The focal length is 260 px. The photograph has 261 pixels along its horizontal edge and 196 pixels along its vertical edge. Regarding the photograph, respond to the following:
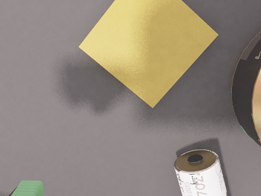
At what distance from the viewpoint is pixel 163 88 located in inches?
5.72

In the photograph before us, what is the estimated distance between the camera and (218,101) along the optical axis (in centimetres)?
15.5

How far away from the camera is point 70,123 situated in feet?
0.519

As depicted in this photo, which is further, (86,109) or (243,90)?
(86,109)

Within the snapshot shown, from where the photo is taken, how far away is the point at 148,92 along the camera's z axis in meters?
0.146

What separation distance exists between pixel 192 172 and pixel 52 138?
0.284 ft

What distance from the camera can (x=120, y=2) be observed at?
0.441 feet

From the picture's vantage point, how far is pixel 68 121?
15.8 cm

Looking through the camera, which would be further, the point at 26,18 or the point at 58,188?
the point at 58,188

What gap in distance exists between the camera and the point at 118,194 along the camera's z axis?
170mm

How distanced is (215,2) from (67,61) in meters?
0.090

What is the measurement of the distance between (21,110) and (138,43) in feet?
0.270

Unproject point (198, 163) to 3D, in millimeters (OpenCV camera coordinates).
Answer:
(39, 37, 146)

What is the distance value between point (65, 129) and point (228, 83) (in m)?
0.103

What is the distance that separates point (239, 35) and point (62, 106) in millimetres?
112

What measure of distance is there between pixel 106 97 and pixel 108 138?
26 millimetres

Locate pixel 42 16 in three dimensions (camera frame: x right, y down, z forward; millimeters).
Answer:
(-49, -45, 143)

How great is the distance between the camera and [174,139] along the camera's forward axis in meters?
0.161

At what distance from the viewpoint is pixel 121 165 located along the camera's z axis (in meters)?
0.165

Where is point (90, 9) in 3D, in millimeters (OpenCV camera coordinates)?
(-22, -49, 142)

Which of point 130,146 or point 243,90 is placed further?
point 130,146
